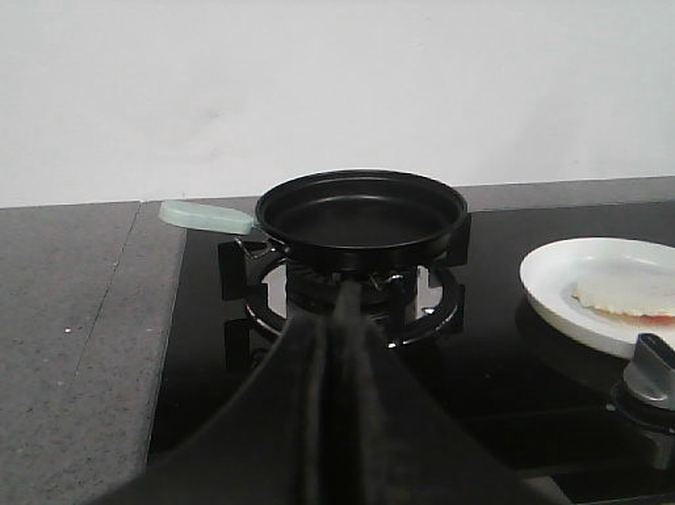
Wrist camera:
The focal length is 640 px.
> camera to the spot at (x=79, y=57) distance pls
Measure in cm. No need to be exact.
69 centimetres from the camera.
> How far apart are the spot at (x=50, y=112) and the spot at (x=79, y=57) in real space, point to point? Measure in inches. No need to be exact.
That's roughly 3 inches.
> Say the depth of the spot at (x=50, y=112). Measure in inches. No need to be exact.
About 28 inches.
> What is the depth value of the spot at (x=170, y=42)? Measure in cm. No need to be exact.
That's 70 centimetres.
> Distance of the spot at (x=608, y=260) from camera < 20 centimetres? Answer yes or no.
No.
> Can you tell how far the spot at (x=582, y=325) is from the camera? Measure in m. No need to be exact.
Maybe 0.47 metres.
